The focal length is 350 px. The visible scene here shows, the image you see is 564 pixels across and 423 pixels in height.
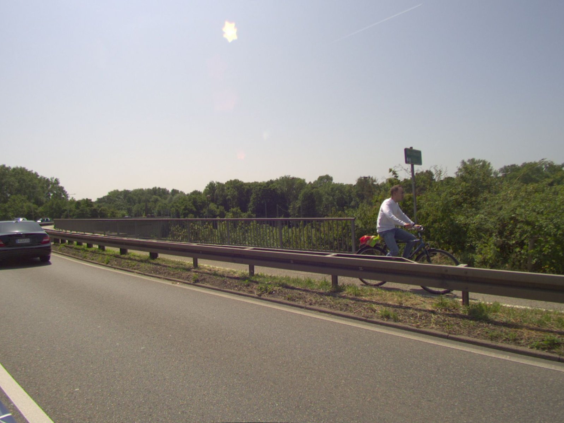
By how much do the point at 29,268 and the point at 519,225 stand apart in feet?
42.3

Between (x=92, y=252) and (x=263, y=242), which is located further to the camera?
(x=92, y=252)

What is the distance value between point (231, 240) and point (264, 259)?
5921mm

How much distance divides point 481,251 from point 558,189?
2.19 m

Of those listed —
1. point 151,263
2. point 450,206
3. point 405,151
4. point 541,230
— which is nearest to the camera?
point 541,230

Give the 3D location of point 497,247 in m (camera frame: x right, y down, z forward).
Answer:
(4.01, 0.65, 6.92)

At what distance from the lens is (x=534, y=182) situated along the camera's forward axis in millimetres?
8126

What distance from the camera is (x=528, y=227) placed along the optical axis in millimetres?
7682

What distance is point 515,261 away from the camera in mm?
7269

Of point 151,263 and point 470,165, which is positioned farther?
point 151,263

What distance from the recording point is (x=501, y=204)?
774 centimetres

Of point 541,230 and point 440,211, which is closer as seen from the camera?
point 541,230

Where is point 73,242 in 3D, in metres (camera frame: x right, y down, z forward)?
(-8.49, 1.23, 13.67)

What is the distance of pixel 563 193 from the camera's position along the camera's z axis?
26.4ft

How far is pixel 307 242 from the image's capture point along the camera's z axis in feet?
34.2

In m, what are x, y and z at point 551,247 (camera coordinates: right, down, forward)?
(4.74, 0.63, 6.62)

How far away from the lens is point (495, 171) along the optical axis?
878 centimetres

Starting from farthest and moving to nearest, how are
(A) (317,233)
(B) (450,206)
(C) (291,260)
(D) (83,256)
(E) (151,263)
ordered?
(D) (83,256), (A) (317,233), (E) (151,263), (B) (450,206), (C) (291,260)

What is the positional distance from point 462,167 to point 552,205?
2.26 m

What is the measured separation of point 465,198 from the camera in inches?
334

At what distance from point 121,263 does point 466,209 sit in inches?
359

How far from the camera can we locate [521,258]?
23.5 feet

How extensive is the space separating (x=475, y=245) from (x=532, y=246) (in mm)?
981
